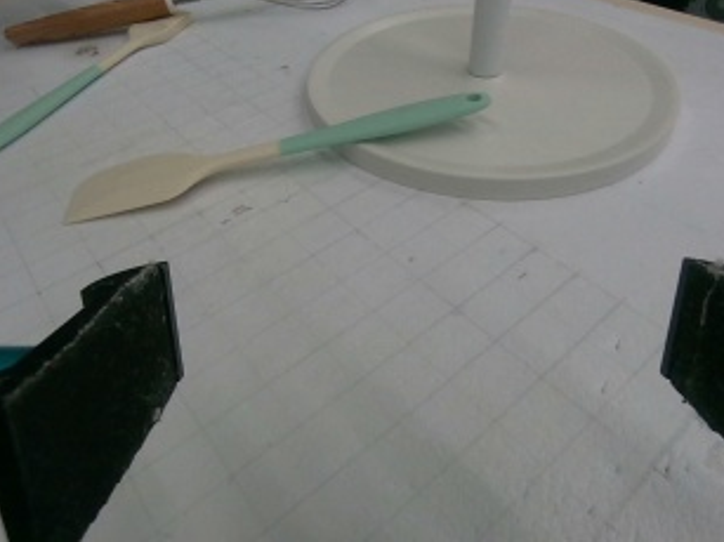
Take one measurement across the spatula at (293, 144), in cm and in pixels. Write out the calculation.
Real span ≈ 20.7 cm
Edge pixels: (71, 200), (487, 96)
Span in the image = √((487 − 71)² + (200 − 96)²) = 429 px
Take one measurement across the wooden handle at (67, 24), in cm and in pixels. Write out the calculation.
Real span ≈ 11.9 cm
Edge pixels: (8, 38), (167, 3)
Span in the image = √((167 − 8)² + (38 − 3)²) = 163 px
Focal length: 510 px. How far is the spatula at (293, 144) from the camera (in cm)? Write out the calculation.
Distance from the camera = focal length × real span ÷ span in the image = 510 × 20.7 ÷ 429 = 24.6 cm
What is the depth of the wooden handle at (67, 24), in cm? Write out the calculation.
Distance from the camera = focal length × real span ÷ span in the image = 510 × 11.9 ÷ 163 = 37.2 cm
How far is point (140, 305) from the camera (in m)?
0.078
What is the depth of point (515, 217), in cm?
22.3
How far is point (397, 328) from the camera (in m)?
0.185
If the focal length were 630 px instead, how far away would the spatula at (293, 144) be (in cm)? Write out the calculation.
Distance from the camera = focal length × real span ÷ span in the image = 630 × 20.7 ÷ 429 = 30.4 cm
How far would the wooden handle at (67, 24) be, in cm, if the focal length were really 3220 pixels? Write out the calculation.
Distance from the camera = focal length × real span ÷ span in the image = 3220 × 11.9 ÷ 163 = 235.1 cm
